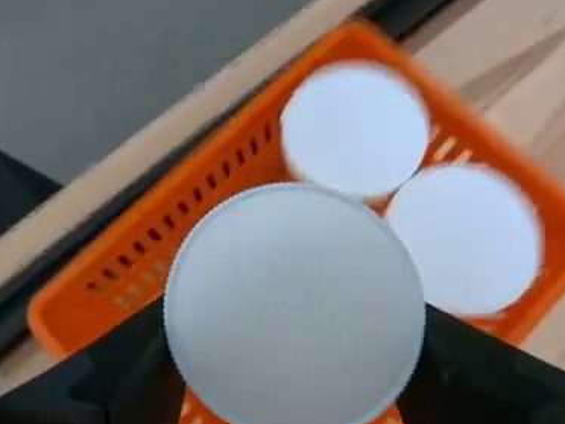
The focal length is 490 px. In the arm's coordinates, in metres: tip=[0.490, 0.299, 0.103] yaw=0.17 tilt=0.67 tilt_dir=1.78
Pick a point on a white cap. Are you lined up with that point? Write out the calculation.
White cap: at (296, 313)
Going straight down, the gripper lands at: (290, 312)
Gap right in the image ≈ -0.001 m
Gap up in the image ≈ -0.005 m
Image right, in the arm's axes = (cos(yaw), sin(yaw)) = (cos(0.17), sin(0.17)) = (0.986, 0.169)
Image up, in the arm's axes = (-sin(yaw), cos(yaw)) = (-0.169, 0.986)
Move = gap right * image right + gap up * image up = -0.001 * (0.986, 0.169) + (-0.005) * (-0.169, 0.986) = (0.000, -0.005) m
New position = tip + move = (0.490, 0.299) + (0.000, -0.005) = (0.490, 0.294) m
Distance to move = sqrt(0.000^2 + (-0.005)^2) = 0.005 m
Lined up (within 0.02 m)? 0.005 < 0.02, so yes
